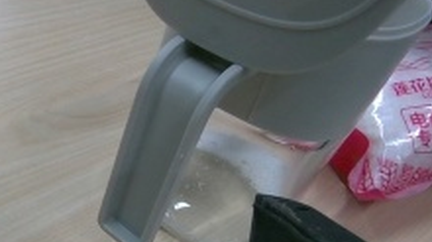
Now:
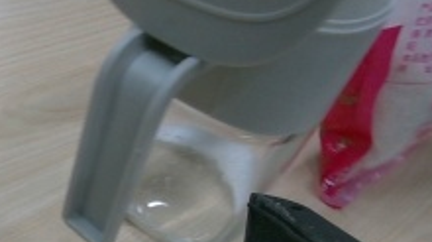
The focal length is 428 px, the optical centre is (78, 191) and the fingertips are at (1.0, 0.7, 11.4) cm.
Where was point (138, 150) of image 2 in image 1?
[181, 155]
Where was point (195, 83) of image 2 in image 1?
[236, 90]
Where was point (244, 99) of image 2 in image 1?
[283, 105]
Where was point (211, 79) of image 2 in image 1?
[250, 86]
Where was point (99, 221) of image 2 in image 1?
[136, 225]
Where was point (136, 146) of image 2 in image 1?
[180, 151]
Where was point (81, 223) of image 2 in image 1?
[116, 227]
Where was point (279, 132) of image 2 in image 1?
[316, 138]
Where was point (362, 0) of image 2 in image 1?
[407, 11]
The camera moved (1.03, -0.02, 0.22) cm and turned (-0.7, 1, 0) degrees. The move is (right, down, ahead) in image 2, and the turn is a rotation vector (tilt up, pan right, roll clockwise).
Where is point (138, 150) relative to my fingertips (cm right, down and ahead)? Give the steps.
In image 1: (181, 155)
Lens distortion: small
Without the rotation = (181, 155) rotated by (0.7, -1, 0) degrees = (173, 150)
Parallax in x = 173 − 138 = 35 px
Pixels from centre = 173 − 78 = 95 px
Depth = (focal length × move right − pixels from centre × move ahead) / parallax = (428 × 1.03 − 95 × 0.22) / 35 = (440.84 − 20.9) / 35 = 419.94 / 35 = 12.0 cm
Right of the camera = (x − centre x) × depth / focal length = (138 − 78) × 12.0 / 428 = 1.7 cm
Down from the camera = (y − centre y) × depth / focal length = (150 − 191) × 12.0 / 428 = -1.1 cm
From the fingertips = (right, down, depth) − fingertips = (1.7, -1.1, 12.0) − (1.0, 0.7, 11.4) = (0.7, -1.8, 0.6) cm
Would closing now pinch that exact spot? maybe
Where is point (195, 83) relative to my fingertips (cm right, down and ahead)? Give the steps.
In image 1: (236, 90)
Lens distortion: small
Without the rotation = (236, 90) rotated by (0.7, -1, 0) degrees = (228, 85)
Parallax in x = 228 − 195 = 33 px
Pixels from centre = 228 − 78 = 150 px
Depth = (focal length × move right − pixels from centre × move ahead) / parallax = (428 × 1.03 − 150 × 0.22) / 33 = (440.84 − 33) / 33 = 407.84 / 33 = 12.4 cm
Right of the camera = (x − centre x) × depth / focal length = (195 − 78) × 12.4 / 428 = 3.4 cm
Down from the camera = (y − centre y) × depth / focal length = (83 − 191) × 12.4 / 428 = -3.1 cm
From the fingertips = (right, down, depth) − fingertips = (3.4, -3.1, 12.4) − (1.0, 0.7, 11.4) = (2.4, -3.8, 1.0) cm
Would closing now pinch that exact spot? no
